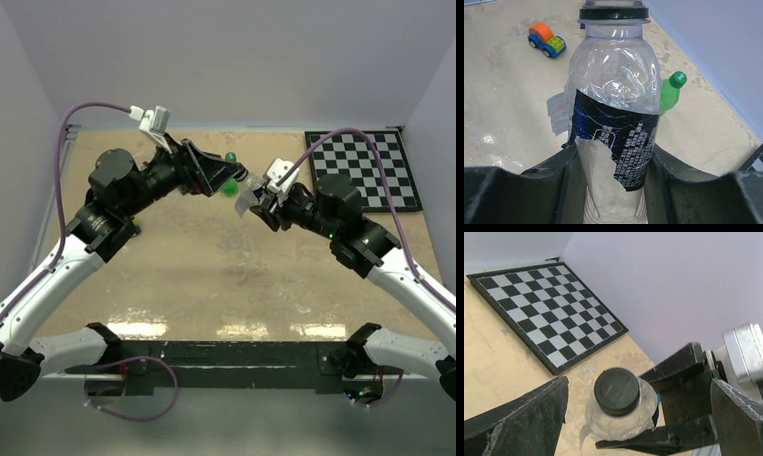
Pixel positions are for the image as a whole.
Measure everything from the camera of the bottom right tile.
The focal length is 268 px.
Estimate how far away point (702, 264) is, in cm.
71.8
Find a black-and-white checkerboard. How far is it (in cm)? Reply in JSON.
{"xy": [547, 313], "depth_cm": 68.6}
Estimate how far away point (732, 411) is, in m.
0.107
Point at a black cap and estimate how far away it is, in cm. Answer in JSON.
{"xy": [616, 391], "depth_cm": 17.3}
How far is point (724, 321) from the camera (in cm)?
73.9
